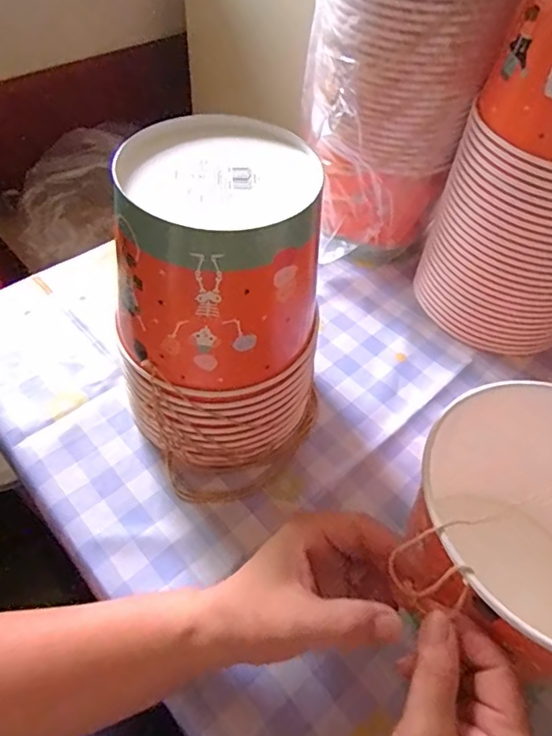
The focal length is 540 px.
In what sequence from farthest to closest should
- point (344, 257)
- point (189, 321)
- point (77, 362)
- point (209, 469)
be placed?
1. point (344, 257)
2. point (77, 362)
3. point (209, 469)
4. point (189, 321)

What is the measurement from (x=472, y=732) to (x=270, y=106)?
119.3 cm

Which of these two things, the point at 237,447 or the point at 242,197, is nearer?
the point at 242,197

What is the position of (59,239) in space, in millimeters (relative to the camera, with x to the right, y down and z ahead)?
(-341, -203, 828)

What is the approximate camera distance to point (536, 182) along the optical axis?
1.477ft

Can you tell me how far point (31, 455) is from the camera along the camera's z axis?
1.498ft

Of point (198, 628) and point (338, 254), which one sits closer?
point (198, 628)

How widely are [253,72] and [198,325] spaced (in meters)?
0.992

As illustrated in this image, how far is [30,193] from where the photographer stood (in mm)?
872

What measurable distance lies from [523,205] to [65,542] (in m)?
0.465

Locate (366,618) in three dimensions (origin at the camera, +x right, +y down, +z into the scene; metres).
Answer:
(0.044, 0.124, 0.284)

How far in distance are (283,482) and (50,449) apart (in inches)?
7.84

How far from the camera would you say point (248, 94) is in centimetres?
116.1

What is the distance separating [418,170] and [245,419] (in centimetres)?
30.6

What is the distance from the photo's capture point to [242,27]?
106.3 centimetres

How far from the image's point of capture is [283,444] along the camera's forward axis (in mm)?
479

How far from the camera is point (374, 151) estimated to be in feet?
1.690

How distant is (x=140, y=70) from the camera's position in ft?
3.539

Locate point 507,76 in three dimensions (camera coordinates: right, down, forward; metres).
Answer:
(0.185, -0.233, 0.427)

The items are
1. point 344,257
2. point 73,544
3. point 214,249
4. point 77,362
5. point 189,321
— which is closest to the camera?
point 214,249

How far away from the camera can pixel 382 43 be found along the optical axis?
17.24 inches

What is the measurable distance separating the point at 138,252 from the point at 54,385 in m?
0.238

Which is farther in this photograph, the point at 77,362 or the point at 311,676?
the point at 77,362
